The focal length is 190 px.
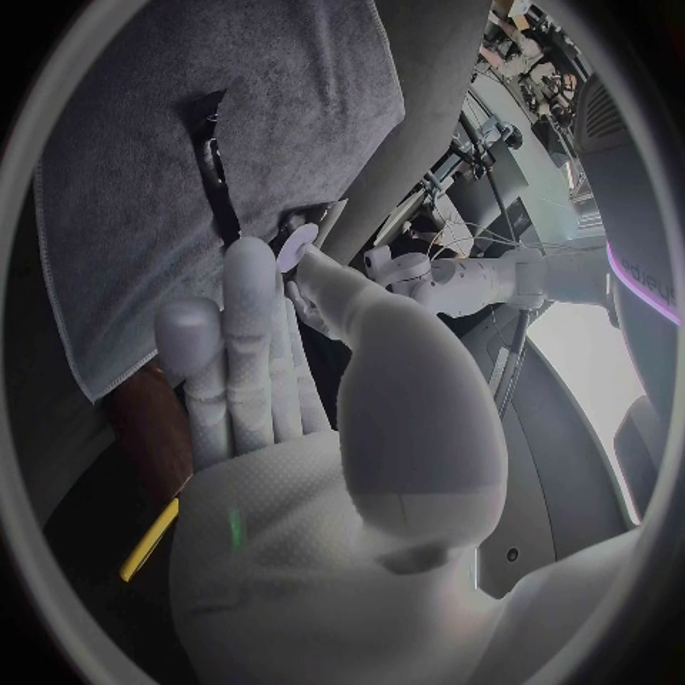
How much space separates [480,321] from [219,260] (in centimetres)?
300.0

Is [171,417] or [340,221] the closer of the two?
[171,417]

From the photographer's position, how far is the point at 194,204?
0.313ft

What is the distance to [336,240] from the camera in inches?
16.26

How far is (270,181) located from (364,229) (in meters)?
0.43

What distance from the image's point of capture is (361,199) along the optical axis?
33.3 centimetres

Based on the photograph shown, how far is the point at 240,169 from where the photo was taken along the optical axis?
10.6cm

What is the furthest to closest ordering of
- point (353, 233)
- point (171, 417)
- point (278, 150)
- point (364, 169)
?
point (353, 233) > point (364, 169) > point (171, 417) > point (278, 150)

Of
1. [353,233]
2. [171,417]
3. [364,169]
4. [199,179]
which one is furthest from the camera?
[353,233]

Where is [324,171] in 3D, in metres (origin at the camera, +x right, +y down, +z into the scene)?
(-0.015, -0.154, 0.184)

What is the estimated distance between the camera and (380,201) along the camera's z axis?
42.6cm

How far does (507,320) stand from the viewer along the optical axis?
1819 mm

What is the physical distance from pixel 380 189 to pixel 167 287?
0.40m

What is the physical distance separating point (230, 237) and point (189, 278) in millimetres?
49

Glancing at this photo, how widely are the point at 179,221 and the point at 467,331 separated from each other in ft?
9.85

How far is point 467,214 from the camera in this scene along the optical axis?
37.89 inches

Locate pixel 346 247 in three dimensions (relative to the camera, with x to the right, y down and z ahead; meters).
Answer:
(0.024, -0.214, 0.518)

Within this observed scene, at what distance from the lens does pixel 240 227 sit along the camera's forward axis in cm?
15.1

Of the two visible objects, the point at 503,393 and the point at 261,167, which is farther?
the point at 503,393

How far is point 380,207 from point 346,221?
0.537 ft

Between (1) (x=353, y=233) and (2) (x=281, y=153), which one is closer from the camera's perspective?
(2) (x=281, y=153)

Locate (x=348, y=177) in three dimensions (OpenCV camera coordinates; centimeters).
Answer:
(1.6, -18.2, 22.8)

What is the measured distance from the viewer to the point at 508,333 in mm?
1706
